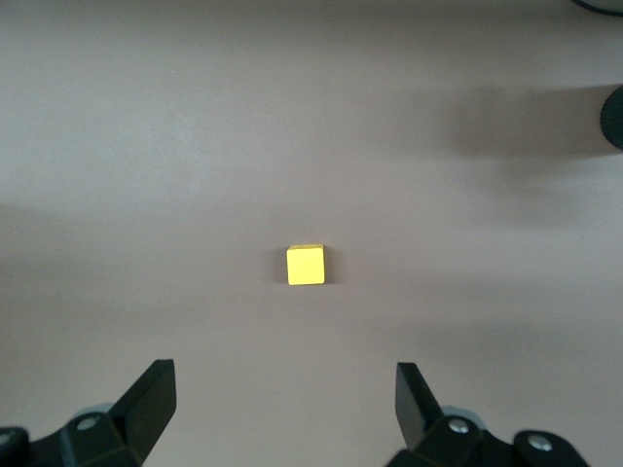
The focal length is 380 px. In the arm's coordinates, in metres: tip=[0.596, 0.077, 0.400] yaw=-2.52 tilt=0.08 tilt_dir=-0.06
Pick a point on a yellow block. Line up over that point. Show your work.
Yellow block: at (306, 258)
Where the gripper would land: (320, 261)
Offset right in the picture ≈ -0.019 m
Offset up in the picture ≈ 0.004 m
Picture right, in the arm's axes = (cos(yaw), sin(yaw)) = (cos(-2.52), sin(-2.52)) = (-0.813, -0.582)
Picture up, in the arm's axes = (-sin(yaw), cos(yaw)) = (0.582, -0.813)
Move = offset right · picture right + offset up · picture up = -0.019 · (-0.813, -0.582) + 0.004 · (0.582, -0.813) = (0.018, 0.008) m
Goal = tip + move = (0.596, 0.077) + (0.018, 0.008) = (0.614, 0.085) m
Distance to move = √(0.018² + 0.008²) = 0.01970 m
Lined up already (within 0.02 m)? 0.01970 < 0.02, so yes
